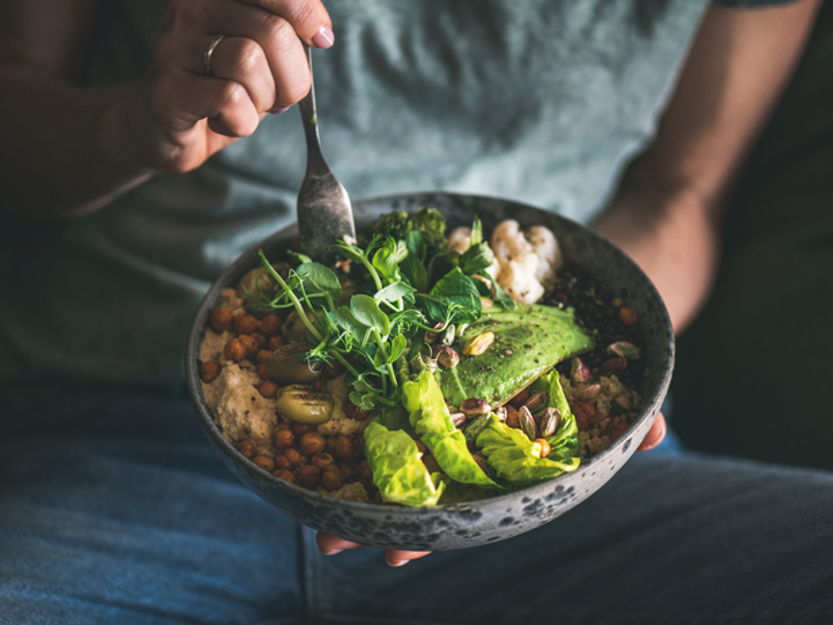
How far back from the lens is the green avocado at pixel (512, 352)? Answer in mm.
336 mm
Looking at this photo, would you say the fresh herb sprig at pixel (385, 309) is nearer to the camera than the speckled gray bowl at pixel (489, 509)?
No
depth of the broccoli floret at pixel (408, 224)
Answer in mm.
368 mm
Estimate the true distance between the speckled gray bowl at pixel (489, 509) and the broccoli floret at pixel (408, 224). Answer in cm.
14.9 cm
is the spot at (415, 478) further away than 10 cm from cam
Yes
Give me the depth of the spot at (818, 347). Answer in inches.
19.8 in
